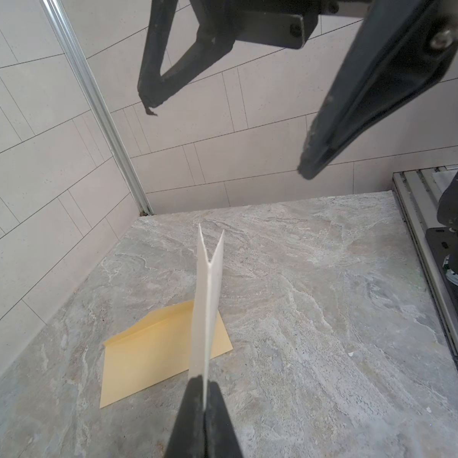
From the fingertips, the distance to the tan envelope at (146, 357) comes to 14.7 inches.
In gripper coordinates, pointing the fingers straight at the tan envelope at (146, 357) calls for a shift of 3.3 inches to the left and 10.5 inches down.
